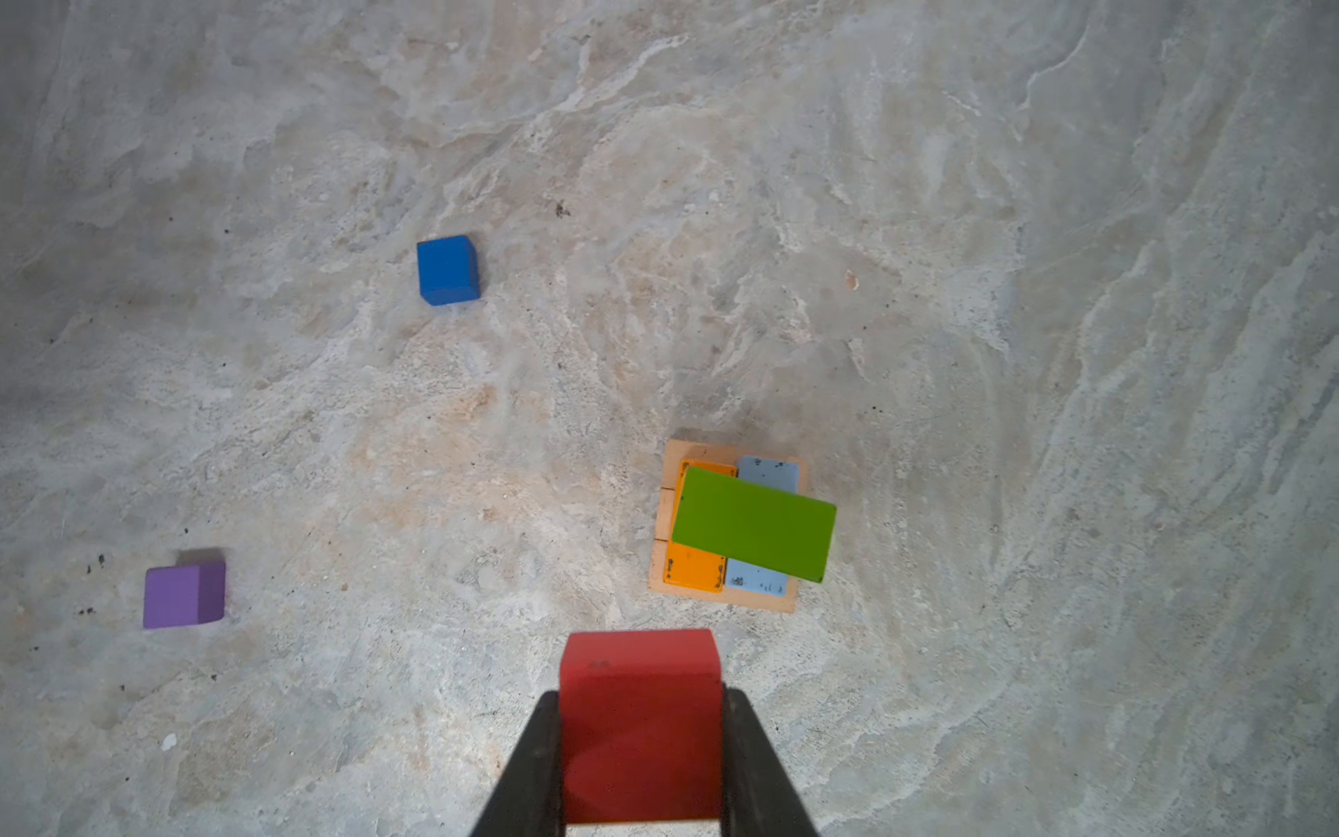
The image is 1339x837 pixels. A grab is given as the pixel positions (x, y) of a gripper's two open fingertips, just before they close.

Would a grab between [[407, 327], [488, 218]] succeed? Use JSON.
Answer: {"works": true}

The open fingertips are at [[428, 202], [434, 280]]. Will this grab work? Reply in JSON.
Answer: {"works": false, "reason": "finger_hits_object"}

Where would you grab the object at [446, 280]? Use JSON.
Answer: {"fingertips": [[410, 280], [497, 268]]}

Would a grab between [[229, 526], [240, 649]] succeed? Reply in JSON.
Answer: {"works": false, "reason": "slips"}

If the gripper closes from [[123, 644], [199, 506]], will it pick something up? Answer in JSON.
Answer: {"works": false, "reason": "slips"}

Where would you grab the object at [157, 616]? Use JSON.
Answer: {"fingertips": [[155, 665], [232, 526]]}

